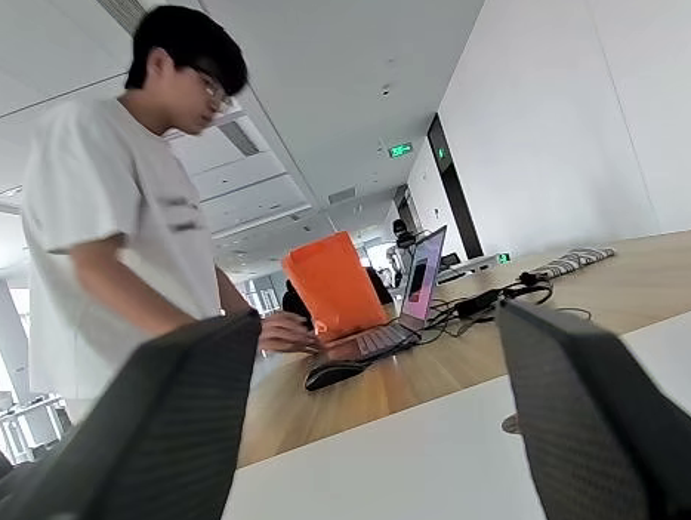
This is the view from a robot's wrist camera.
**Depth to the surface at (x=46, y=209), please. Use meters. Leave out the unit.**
0.834

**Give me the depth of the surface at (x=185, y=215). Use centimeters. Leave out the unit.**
98.6

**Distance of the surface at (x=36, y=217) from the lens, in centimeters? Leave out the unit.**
83.9

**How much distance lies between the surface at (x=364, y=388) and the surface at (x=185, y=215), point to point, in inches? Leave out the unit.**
21.8

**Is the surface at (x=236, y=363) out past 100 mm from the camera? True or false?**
false

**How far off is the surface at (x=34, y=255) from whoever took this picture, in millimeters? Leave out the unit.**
852

